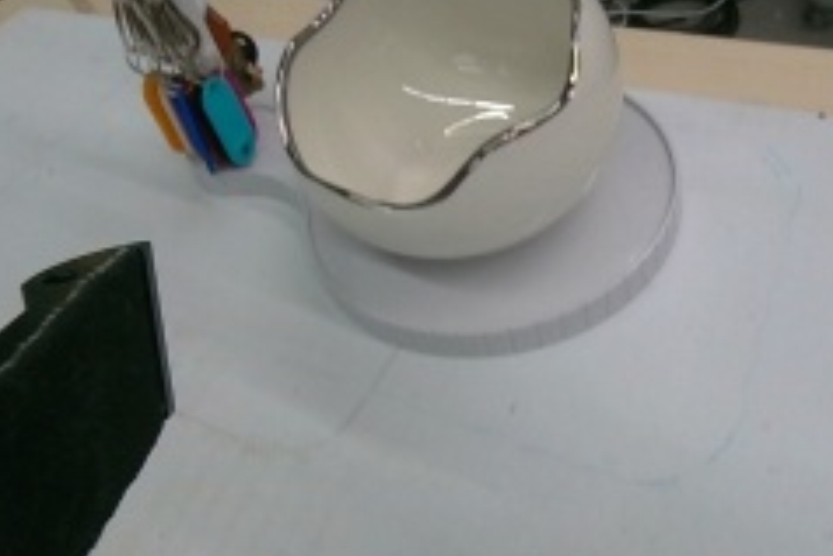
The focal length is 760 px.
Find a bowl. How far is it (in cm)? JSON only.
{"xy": [456, 106], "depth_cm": 34.6}
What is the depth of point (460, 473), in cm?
26.7
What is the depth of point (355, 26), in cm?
32.3
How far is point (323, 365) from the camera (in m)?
0.310
